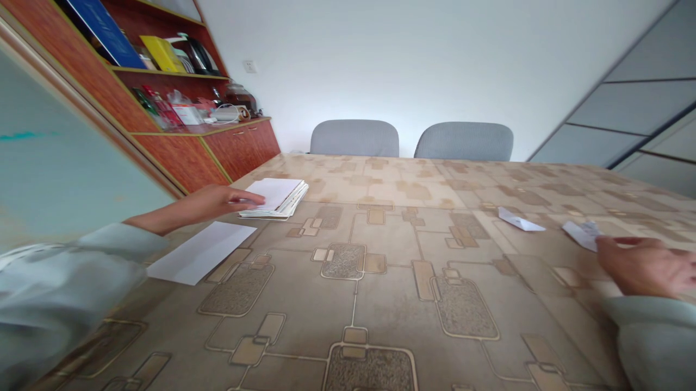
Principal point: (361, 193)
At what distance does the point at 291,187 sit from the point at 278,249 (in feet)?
0.613

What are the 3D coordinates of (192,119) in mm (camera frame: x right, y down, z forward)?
(-1117, -646, 1130)

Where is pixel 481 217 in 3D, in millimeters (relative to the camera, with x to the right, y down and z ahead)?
(273, 74, 391)

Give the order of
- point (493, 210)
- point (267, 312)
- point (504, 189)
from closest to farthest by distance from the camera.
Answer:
point (267, 312)
point (493, 210)
point (504, 189)

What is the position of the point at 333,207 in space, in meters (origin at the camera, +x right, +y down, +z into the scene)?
(-0.067, 0.047, 0.409)

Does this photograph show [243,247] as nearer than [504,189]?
Yes

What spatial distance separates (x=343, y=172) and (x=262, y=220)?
0.314 metres

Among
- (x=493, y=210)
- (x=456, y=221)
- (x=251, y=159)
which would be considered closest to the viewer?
(x=456, y=221)

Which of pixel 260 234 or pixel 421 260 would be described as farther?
pixel 260 234

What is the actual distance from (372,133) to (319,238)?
648 mm

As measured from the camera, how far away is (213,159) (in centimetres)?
107.1

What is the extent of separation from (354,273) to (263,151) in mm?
1667

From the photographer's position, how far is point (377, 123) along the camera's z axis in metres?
0.745

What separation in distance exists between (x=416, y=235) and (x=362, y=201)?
0.165 m

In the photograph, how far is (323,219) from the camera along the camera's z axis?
370 mm

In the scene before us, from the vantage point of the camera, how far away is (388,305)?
22.5 cm

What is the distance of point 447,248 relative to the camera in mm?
310

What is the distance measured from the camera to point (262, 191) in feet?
1.302

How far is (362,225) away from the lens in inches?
14.13

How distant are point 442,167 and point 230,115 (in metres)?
1.560

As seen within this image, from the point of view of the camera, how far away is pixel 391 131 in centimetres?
76.5

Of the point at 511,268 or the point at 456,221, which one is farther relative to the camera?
the point at 456,221

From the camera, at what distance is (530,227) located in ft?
1.148
